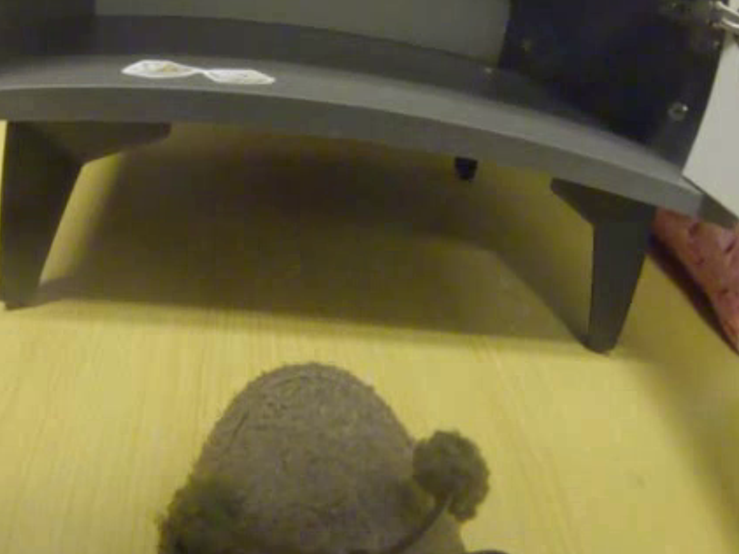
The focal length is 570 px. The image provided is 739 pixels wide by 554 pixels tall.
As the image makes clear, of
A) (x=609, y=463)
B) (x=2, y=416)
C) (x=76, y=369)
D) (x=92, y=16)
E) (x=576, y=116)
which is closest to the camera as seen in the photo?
(x=2, y=416)

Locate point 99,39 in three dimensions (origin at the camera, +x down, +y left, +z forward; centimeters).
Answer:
(-15.4, 13.0, 26.2)

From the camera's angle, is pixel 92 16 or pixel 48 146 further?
pixel 92 16

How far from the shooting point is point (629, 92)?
0.324 metres

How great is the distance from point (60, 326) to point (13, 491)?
99mm

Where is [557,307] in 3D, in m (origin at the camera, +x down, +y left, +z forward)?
(0.018, -0.125, 0.366)

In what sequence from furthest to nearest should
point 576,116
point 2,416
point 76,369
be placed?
point 576,116
point 76,369
point 2,416

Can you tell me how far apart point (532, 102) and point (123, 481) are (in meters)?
0.299

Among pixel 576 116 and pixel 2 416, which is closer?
pixel 2 416

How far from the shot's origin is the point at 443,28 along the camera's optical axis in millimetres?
474

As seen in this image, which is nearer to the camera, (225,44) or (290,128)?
(290,128)

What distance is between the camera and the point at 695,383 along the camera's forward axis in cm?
34.4

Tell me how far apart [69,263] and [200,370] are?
10.8 centimetres

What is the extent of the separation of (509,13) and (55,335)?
0.480m

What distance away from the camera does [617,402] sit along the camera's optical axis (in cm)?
30.0

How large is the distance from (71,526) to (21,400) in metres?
0.069

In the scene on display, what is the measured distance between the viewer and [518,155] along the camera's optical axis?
212 mm

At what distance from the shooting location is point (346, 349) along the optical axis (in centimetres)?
27.2

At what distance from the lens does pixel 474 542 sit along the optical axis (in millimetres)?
197

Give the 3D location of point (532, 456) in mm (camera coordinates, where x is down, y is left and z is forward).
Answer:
(88, -79, 246)

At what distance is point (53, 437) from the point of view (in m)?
0.183

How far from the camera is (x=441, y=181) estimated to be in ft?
1.637

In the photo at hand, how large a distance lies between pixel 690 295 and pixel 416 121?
38.9 cm
